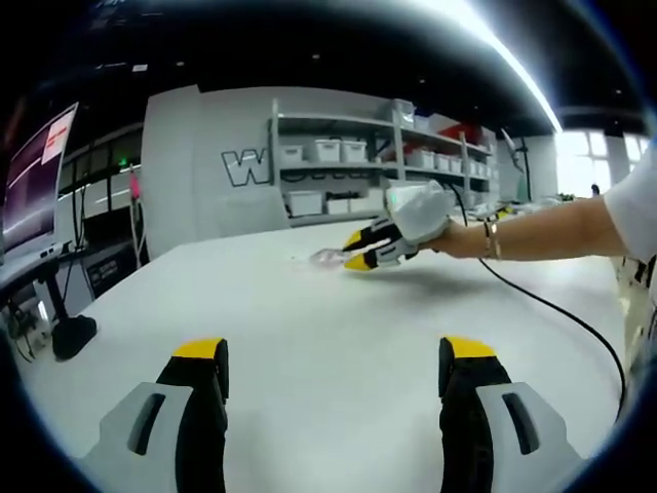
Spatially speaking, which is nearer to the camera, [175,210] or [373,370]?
[373,370]

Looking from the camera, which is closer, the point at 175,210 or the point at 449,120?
the point at 175,210

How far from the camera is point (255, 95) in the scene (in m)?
2.256

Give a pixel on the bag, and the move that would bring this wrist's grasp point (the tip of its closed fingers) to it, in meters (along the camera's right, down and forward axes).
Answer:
(326, 257), offset (-0.011, -0.030, 0.342)

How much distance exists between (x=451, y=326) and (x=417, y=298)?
0.258ft

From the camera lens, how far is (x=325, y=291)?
0.324 meters

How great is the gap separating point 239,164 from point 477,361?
2826 millimetres

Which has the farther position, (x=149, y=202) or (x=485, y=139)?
(x=485, y=139)

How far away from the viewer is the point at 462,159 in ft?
9.968

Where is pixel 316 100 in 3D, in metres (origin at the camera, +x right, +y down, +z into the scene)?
(-0.237, -2.085, 2.566)

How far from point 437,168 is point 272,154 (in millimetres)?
2345

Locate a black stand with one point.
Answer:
(72, 334)

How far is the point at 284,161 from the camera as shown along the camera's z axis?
2.227 m

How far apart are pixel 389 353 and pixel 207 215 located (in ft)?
9.041

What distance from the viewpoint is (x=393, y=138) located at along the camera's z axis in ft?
8.234

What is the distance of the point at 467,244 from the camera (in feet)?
0.902

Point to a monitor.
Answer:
[36, 175]

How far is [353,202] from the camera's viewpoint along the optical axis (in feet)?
8.351

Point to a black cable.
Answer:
[554, 307]

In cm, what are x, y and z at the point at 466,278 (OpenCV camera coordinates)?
(22.5, 5.3, 31.6)

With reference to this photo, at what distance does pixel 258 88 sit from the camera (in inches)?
88.63
